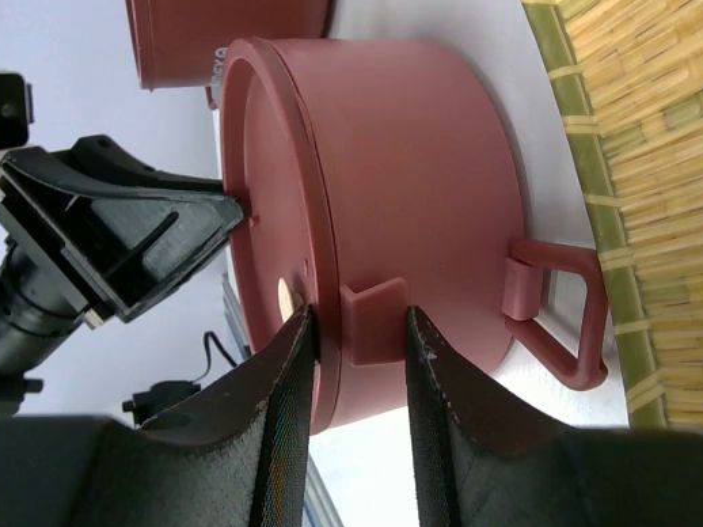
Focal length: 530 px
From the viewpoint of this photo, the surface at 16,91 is 11.7 in away.
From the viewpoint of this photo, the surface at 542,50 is 5.1 in away.
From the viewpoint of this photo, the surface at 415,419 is 4.4 in away.
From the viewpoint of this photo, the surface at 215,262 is 35.5 in away.
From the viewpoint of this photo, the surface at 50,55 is 27.3 in away.
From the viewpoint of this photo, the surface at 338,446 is 15.9 in away.
